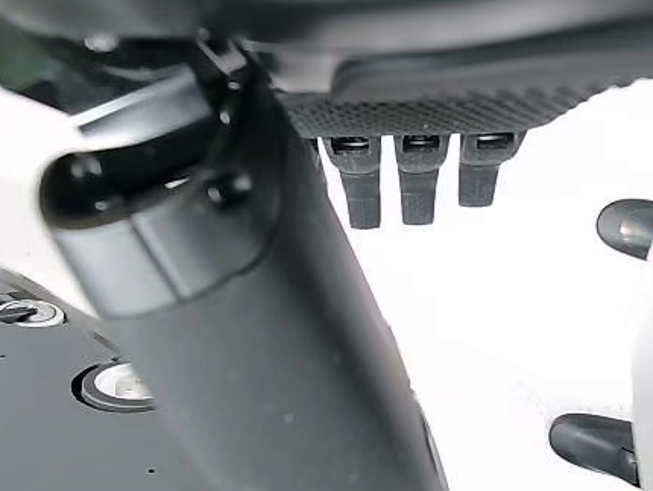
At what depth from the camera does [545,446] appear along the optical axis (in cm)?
55.9

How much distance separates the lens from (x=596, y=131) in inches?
20.81

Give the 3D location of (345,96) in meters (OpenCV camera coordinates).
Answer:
(0.003, -0.022, 0.069)

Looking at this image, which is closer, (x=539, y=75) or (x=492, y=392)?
(x=539, y=75)

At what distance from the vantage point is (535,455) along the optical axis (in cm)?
56.6

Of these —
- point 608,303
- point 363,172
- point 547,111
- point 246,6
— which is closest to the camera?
point 246,6

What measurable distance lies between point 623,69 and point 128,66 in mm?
62

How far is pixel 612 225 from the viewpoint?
0.517m

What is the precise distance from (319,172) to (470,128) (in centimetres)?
3.2

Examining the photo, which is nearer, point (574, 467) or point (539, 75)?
point (539, 75)

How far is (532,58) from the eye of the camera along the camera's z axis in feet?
0.191

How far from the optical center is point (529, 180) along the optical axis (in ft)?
1.871

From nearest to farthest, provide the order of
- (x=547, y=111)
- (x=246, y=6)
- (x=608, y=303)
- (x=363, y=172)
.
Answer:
(x=246, y=6)
(x=547, y=111)
(x=363, y=172)
(x=608, y=303)

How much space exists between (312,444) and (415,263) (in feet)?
1.987

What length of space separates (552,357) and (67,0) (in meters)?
0.616

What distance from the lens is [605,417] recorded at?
52.3 cm

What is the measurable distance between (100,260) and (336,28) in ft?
0.123

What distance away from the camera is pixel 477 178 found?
0.149 m

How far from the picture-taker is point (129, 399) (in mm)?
843

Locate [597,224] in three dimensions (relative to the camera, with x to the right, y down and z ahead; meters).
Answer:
(0.321, -0.026, 0.526)

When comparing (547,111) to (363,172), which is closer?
(547,111)

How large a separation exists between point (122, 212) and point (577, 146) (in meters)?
0.596

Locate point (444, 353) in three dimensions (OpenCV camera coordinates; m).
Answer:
(0.167, 0.153, 0.634)
